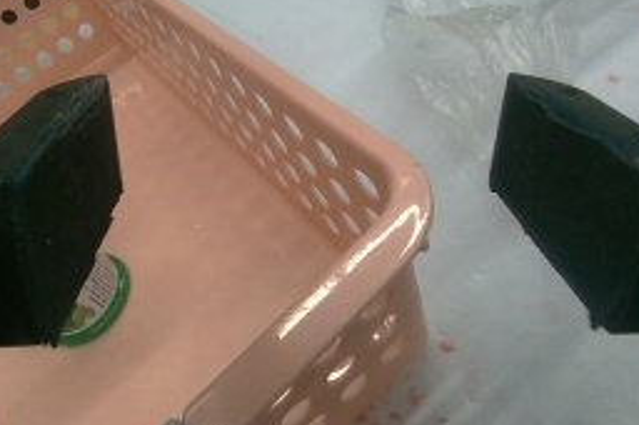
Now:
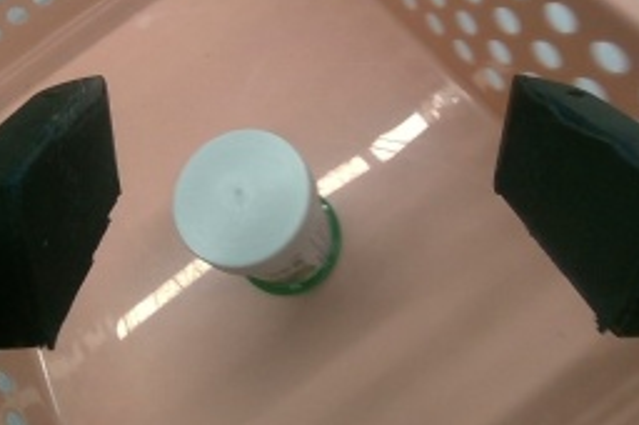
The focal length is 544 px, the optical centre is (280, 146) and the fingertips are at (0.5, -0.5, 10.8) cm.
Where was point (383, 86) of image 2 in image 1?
[193, 183]
